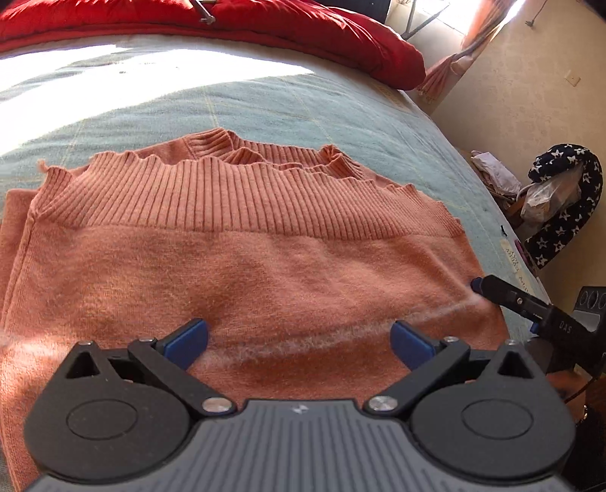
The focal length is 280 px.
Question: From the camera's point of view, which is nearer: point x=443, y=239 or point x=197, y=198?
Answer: Pretty sure it's point x=197, y=198.

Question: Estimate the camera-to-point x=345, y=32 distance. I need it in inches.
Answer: Roughly 23.5 inches from the viewpoint.

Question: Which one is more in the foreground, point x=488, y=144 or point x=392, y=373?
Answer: Point x=392, y=373, by the look of it.

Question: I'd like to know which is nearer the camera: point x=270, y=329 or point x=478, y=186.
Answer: I'd say point x=270, y=329.

